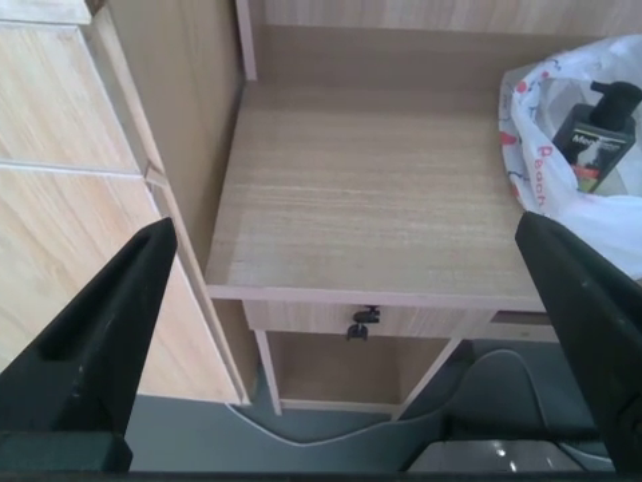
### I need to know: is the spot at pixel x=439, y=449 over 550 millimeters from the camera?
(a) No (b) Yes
(b) Yes

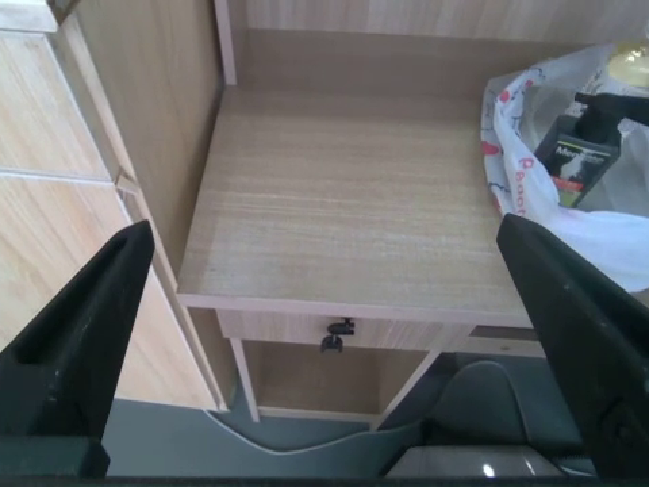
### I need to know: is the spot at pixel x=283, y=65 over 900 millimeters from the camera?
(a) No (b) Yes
(a) No

